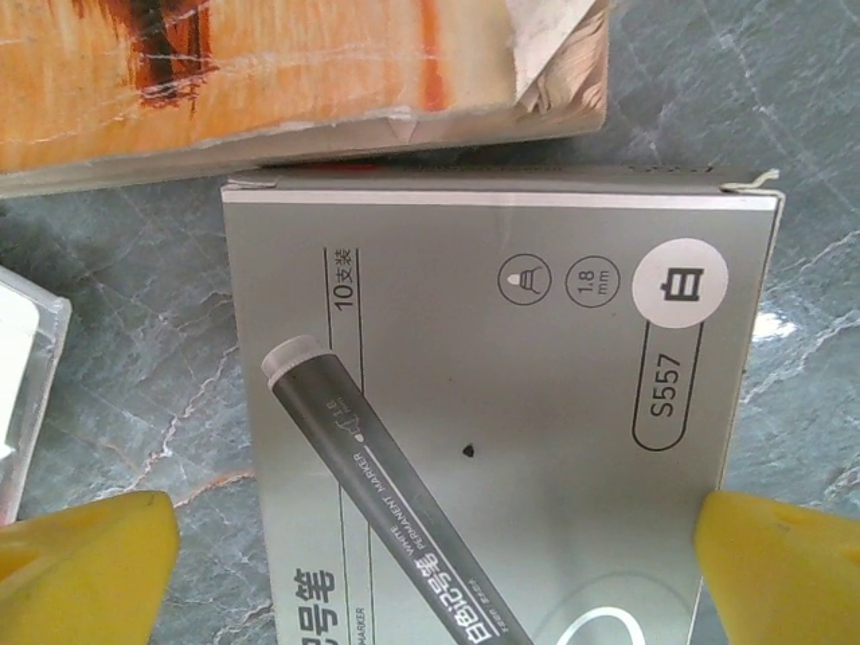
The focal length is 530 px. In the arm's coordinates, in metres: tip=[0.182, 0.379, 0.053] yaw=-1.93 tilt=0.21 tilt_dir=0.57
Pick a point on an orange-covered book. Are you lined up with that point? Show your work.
Orange-covered book: pixel (269, 67)
Spot straight below the gripper: (437, 515)
Error right in the picture ≈ -0.027 m
Error up in the picture ≈ 0.073 m
Picture right, in the arm's axes = (cos(yaw), sin(yaw)) = (cos(-1.93), sin(-1.93)) = (-0.352, -0.936)
Picture up, in the arm's axes = (-sin(yaw), cos(yaw)) = (0.936, -0.352)
Move = error right * picture right + error up * picture up = -0.027 * (-0.352, -0.936) + 0.073 * (0.936, -0.352) = (0.078, 0.000) m
New position = tip + move = (0.182, 0.379) + (0.078, 0.000) = (0.260, 0.379) m
Length of the move = sqrt(0.078^2 + 0.000^2) = 0.078 m
Lined up (within 0.02 m)? 0.078 >= 0.02, so no
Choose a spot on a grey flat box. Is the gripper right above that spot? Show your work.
Grey flat box: pixel (497, 402)
Spot straight below the gripper: (437, 515)
Error right in the picture ≈ 0.010 m
Error up in the picture ≈ 0.023 m
Picture right, in the arm's axes = (cos(yaw), sin(yaw)) = (cos(-1.93), sin(-1.93)) = (-0.352, -0.936)
Picture up, in the arm's axes = (-sin(yaw), cos(yaw)) = (0.936, -0.352)
Move = error right * picture right + error up * picture up = 0.010 * (-0.352, -0.936) + 0.023 * (0.936, -0.352) = (0.018, -0.017) m
New position = tip + move = (0.182, 0.379) + (0.018, -0.017) = (0.200, 0.362) m
Length of the move = sqrt(0.018^2 + (-0.017)^2) = 0.025 m
Lined up (within 0.02 m)? 0.025 >= 0.02, so no
